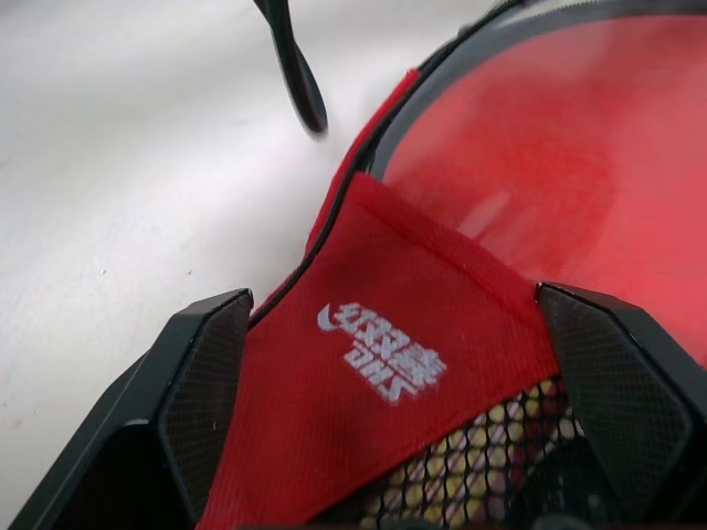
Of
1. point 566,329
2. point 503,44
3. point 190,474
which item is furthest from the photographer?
point 503,44

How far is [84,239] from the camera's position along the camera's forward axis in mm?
180

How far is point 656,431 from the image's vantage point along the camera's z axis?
0.063m

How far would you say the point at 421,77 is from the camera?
15.8 centimetres

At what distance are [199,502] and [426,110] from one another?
13.2 centimetres

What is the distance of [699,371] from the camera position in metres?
0.064

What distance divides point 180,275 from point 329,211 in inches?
2.46

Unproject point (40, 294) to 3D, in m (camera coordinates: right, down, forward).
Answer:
(-0.121, 0.011, 0.169)

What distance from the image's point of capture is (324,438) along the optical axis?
91 millimetres

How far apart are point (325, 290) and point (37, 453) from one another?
10.4 cm

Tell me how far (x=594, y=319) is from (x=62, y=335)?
168 millimetres

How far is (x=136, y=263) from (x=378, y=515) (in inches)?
5.05

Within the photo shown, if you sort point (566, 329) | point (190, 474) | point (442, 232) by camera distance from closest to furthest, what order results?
point (190, 474) → point (566, 329) → point (442, 232)

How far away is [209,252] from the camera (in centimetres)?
16.0

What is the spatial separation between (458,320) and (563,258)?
0.030 metres

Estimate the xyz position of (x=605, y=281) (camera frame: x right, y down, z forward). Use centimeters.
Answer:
(6.0, 0.4, 10.1)

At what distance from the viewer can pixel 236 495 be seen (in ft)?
0.281

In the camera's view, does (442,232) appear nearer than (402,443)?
No

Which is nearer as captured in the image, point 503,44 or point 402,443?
point 402,443

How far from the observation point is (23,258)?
0.595 feet

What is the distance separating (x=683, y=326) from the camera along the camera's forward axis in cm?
9.2

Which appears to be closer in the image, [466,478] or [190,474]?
[190,474]

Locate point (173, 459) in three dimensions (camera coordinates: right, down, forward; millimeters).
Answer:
(-25, 28, 61)
